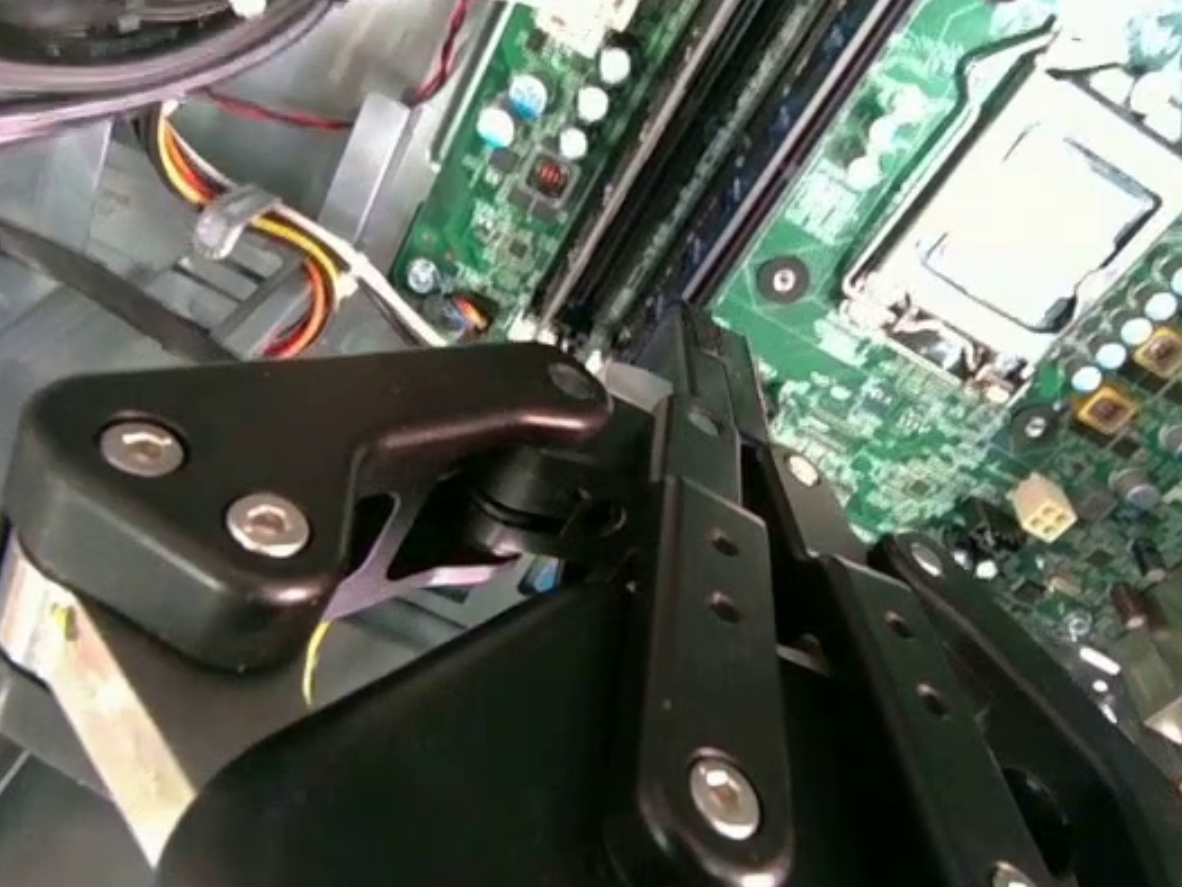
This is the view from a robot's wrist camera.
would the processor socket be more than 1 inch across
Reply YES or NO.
YES

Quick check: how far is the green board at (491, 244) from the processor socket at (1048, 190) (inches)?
Roughly 4.8 inches

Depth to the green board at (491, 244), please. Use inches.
Roughly 8.2 inches

